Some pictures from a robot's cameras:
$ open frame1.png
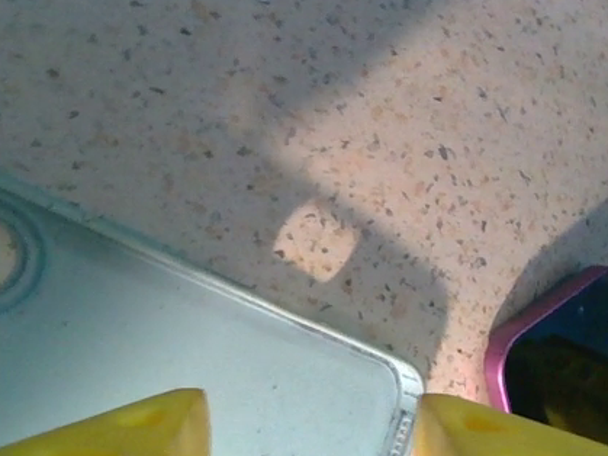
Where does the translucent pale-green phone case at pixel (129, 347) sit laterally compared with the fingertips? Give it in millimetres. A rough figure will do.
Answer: left 39
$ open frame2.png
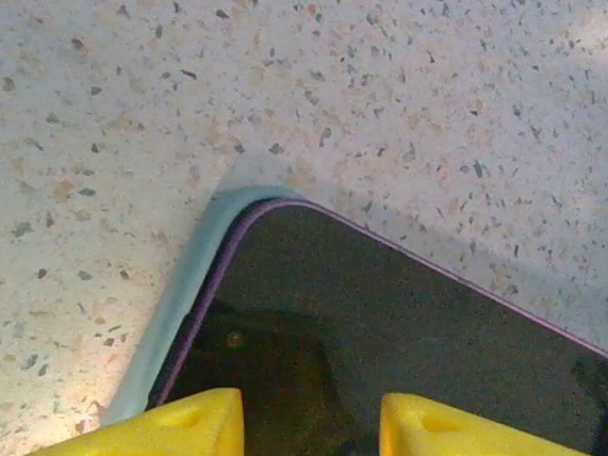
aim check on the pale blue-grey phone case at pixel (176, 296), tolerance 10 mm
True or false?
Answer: false
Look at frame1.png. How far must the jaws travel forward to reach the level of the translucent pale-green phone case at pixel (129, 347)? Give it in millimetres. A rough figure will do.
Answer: 26
